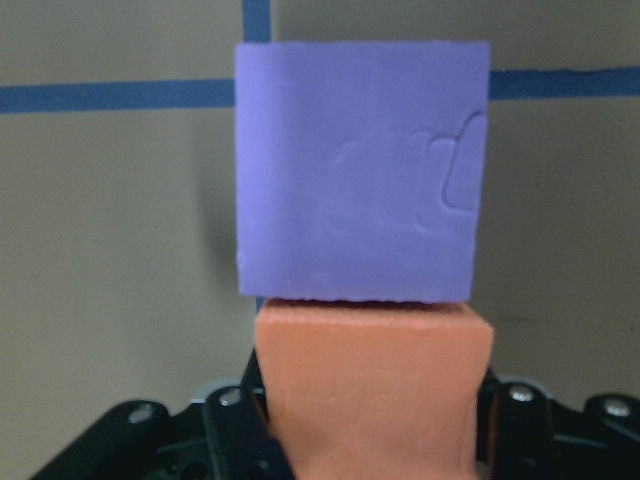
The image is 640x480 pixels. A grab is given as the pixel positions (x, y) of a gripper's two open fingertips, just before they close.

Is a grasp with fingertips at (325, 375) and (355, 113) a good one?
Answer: No

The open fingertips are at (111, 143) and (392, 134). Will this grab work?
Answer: No

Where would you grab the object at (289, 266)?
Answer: [[224, 169], [496, 172]]

